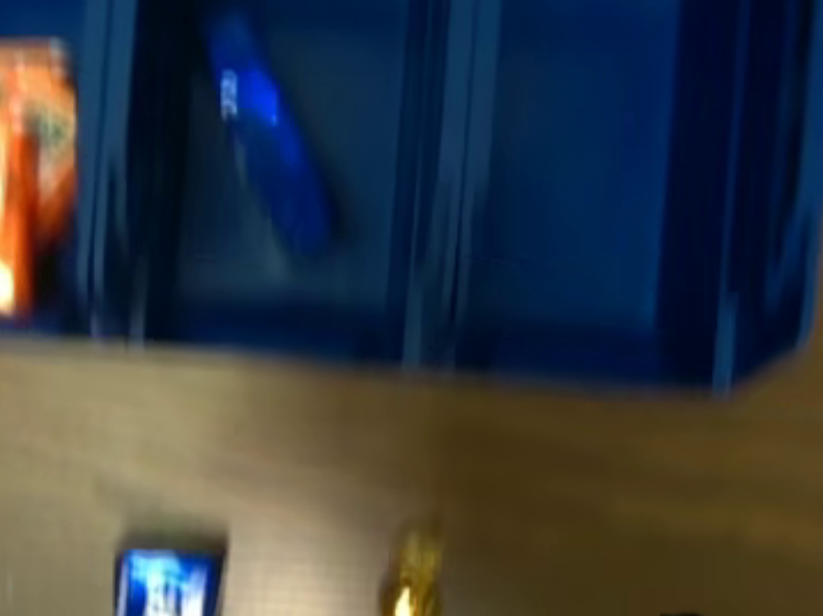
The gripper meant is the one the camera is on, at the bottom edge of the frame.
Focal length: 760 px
the blue three-compartment tray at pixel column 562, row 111 lateral side vs the fingertips:
right
the blue three-compartment tray vertical misalignment, end effector frame:
1.2 in up
the blue three-compartment tray camera range:
11.2 in
